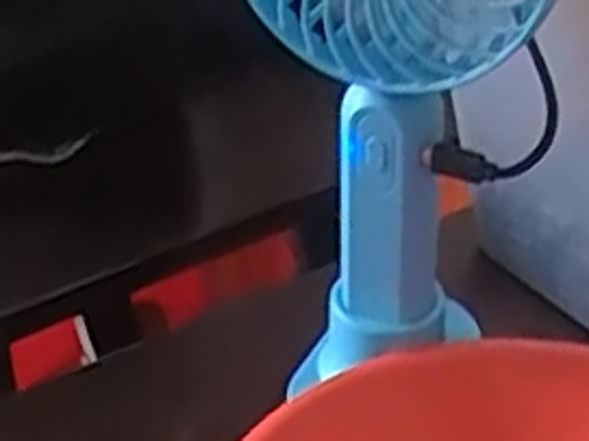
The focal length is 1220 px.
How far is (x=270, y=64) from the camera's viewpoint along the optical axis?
58.2cm

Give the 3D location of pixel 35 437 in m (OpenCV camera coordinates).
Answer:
(-0.089, 0.075, 0.426)

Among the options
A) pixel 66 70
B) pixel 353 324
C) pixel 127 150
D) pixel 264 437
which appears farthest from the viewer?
pixel 127 150

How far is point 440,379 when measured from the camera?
0.403 metres

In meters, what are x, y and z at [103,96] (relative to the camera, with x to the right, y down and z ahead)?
(-0.081, -0.052, 0.513)

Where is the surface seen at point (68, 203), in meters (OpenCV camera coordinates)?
(-0.106, -0.008, 0.570)

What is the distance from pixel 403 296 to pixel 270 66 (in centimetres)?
20.5

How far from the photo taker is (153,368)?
1.457 feet

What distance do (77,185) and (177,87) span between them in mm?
65

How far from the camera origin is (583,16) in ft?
1.217

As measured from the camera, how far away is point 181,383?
1.423 feet

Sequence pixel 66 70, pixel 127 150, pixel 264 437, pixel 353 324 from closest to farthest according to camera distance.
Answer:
pixel 264 437, pixel 353 324, pixel 66 70, pixel 127 150

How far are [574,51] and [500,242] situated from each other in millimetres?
106

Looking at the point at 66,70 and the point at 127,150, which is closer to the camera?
the point at 66,70

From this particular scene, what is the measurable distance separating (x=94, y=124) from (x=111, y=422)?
151 millimetres

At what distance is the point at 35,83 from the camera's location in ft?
1.612

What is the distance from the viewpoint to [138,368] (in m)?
0.448

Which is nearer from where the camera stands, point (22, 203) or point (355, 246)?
point (355, 246)

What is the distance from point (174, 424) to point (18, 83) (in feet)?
0.518

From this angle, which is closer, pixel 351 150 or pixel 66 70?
pixel 351 150

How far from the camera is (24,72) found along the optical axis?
1.590 ft

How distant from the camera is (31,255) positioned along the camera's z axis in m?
0.600

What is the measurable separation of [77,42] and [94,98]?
0.085 ft
